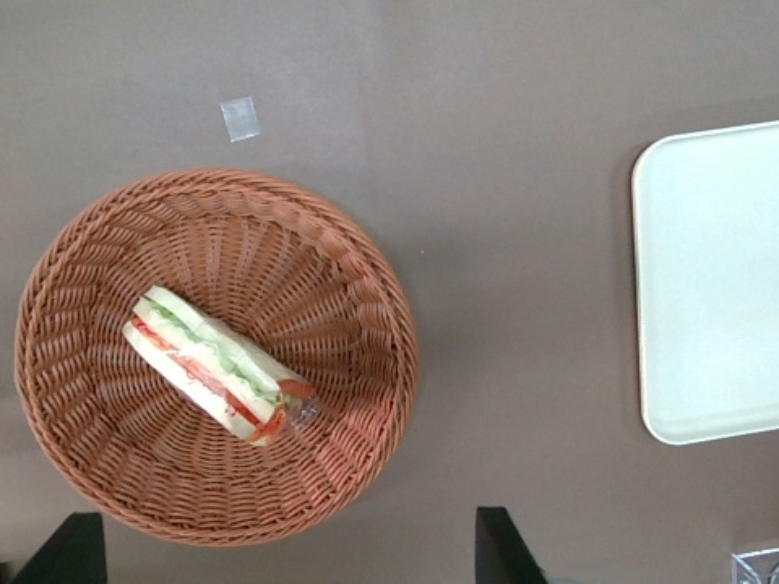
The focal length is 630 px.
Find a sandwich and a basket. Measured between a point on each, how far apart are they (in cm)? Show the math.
Sandwich: pixel (221, 365), depth ≈ 42.2 cm
Basket: pixel (86, 409), depth ≈ 50.2 cm
Offset in the image plane ≈ 13.0 cm
Depth offset = 50.2 - 42.2 = 8.0 cm
Total distance = √(offset in the image plane² + depth offset²) = √(13.0² + 8.0²) = 15.3 cm
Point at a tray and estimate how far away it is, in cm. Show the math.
Position in the image: (718, 296)
Edges: (737, 127), (751, 433)
Size in pixels = √((751 - 737)² + (433 - 127)²) = 306 px
Physical size ≈ 26.6 cm
Depth = focal length × physical size / size in pixels = 630 × 26.6 / 306 = 54.8 cm
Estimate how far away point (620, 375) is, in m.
0.540
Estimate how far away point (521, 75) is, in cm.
48.7
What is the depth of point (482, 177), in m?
0.501
